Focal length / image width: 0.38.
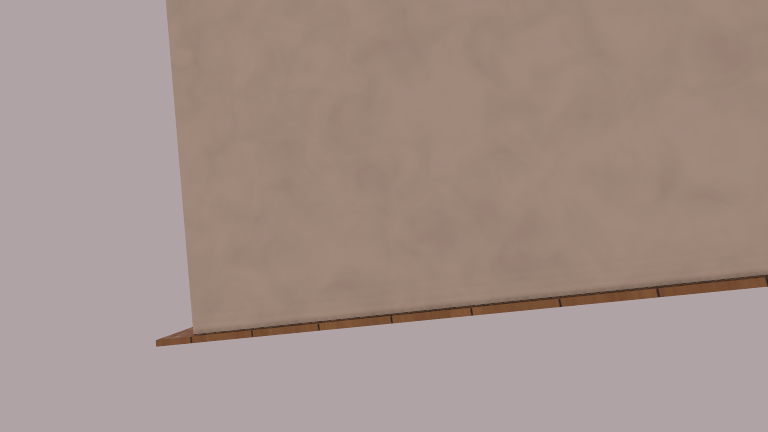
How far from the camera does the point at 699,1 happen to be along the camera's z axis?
1.821 metres

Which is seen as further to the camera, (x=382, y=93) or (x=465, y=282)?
(x=382, y=93)

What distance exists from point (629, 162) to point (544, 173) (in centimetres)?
47.9

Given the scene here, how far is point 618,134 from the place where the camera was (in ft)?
6.099

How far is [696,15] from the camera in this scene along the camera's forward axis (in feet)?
5.968

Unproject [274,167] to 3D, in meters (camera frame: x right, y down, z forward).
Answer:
(-0.832, -0.368, 2.303)

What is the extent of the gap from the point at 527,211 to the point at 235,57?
2.500m

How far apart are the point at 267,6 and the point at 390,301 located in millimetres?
2472

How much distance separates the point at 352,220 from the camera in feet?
7.070

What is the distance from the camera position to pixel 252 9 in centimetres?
243.6

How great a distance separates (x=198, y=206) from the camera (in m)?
2.412

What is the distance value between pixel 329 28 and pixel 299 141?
88.6 centimetres

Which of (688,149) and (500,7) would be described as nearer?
(688,149)

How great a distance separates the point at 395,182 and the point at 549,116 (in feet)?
3.524

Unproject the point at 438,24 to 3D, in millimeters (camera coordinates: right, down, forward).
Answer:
(382, -1343, 2127)

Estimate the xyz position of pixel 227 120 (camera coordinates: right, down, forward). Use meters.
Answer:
(-1.245, -0.760, 2.413)

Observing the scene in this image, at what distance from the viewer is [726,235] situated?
171.7 centimetres

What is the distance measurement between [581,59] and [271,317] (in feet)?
8.959

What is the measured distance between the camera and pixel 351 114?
2210 mm

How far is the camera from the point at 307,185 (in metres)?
2.241
